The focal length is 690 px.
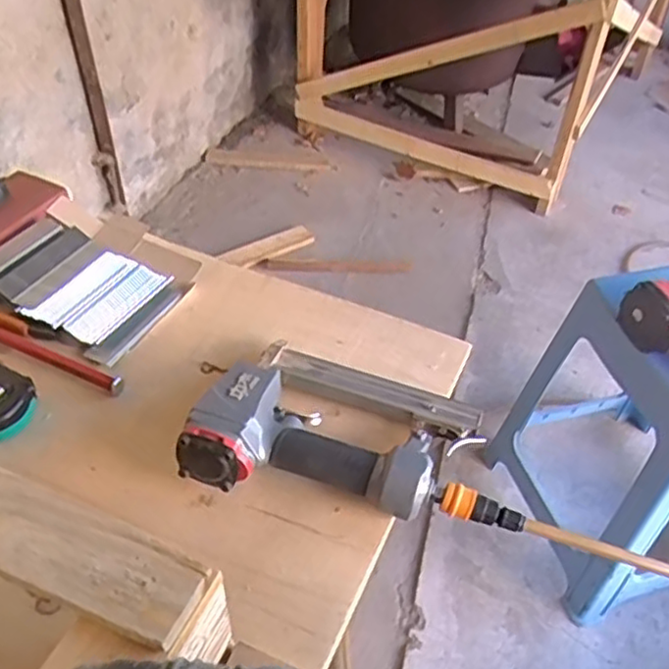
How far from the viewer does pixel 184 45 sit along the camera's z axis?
167.0 centimetres

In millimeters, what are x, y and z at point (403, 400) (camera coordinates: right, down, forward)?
(62, 61, 616)

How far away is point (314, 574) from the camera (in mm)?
509

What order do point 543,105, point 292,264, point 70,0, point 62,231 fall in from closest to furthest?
point 62,231
point 70,0
point 292,264
point 543,105

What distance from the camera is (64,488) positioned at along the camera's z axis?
0.553 meters

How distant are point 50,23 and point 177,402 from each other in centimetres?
100.2

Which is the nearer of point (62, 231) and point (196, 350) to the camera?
point (196, 350)

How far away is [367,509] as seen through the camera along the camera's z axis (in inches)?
21.74

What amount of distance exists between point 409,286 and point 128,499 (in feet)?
3.564

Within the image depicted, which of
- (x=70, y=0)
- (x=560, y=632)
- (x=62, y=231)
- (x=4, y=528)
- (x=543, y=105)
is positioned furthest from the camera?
(x=543, y=105)

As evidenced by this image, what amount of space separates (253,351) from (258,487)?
15.4 cm

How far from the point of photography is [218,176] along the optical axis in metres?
1.831

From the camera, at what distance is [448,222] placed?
1.707 meters

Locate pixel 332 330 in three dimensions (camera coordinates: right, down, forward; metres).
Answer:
(-0.002, -0.002, 0.695)

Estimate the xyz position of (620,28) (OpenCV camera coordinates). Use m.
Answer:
(0.592, -0.622, 1.485)

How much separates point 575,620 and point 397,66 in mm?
1244

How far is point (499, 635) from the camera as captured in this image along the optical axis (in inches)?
41.11

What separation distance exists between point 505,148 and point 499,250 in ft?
0.959

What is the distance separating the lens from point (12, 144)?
4.389 ft

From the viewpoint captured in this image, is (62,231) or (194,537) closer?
(194,537)

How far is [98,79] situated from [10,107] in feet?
0.640

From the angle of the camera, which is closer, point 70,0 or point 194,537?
point 194,537

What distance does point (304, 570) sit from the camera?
511 mm
